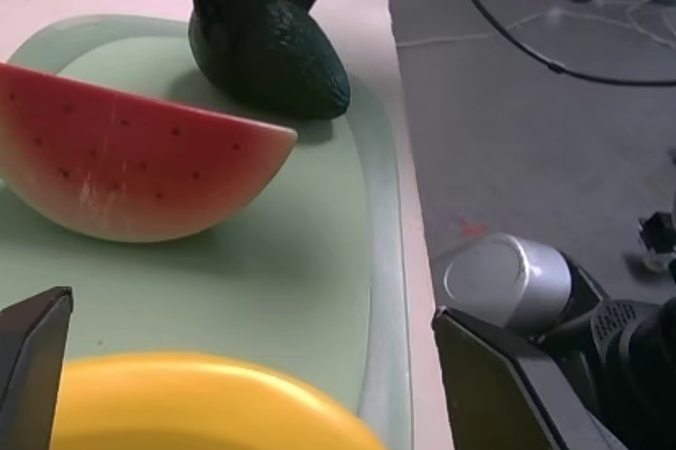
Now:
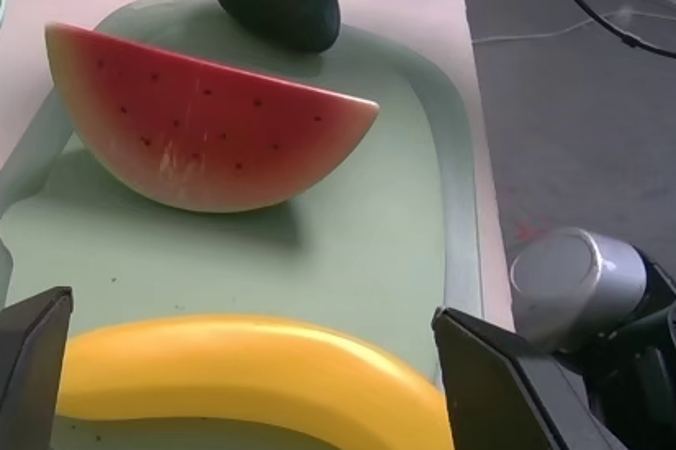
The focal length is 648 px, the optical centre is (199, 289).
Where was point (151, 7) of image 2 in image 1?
[75, 26]
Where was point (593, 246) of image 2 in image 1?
[520, 251]
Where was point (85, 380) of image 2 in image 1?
hidden
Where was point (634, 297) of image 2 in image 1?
[560, 300]
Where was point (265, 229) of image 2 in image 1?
[188, 258]
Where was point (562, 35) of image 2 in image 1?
[496, 35]
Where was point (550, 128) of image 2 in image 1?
[488, 127]
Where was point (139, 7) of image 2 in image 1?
[63, 26]
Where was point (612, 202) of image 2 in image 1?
[548, 197]
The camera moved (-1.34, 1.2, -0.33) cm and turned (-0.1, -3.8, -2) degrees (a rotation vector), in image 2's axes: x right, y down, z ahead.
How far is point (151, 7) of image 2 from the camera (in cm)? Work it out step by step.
Same point in image 1: (75, 26)
Lens distortion: small
Without the rotation = (75, 26) rotated by (0.1, 3.8, 2) degrees = (128, 24)
Shift in x = 128 - 151 = -23 px
Pixels from centre = 128 - 199 = -71 px
Depth = (focal length * move right - pixels from centre * move ahead) / shift = (648 * (-1.34) - (-71) * (-0.33)) / (-23) = (-868.32 - 23.43) / (-23) = -891.75 / (-23) = 38.8 cm
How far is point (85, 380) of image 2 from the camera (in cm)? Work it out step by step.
Same point in image 1: hidden, so can't triangulate
Depth by eye ~ 20.3 cm
